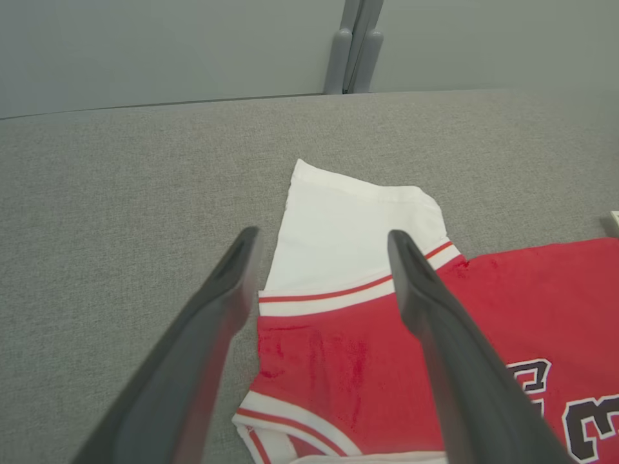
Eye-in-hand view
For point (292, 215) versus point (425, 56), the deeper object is point (425, 56).
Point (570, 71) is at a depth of 830 mm.
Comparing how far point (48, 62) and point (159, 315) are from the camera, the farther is point (48, 62).
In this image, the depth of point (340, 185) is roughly 279 mm.
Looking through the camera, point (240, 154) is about 287 mm away.
